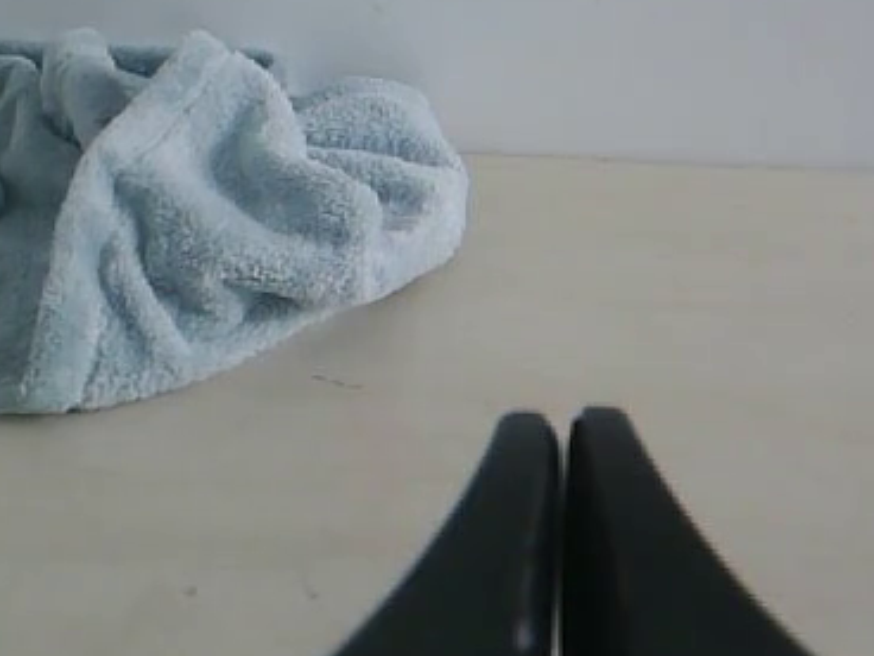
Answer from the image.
How far left/right must the TCP travel to sit in line with the towel at column 129, row 219? Answer: Left: 17.1 centimetres
Give the along-axis distance from the fingertip plane to the towel at column 129, row 219. Answer: About 32.9 centimetres
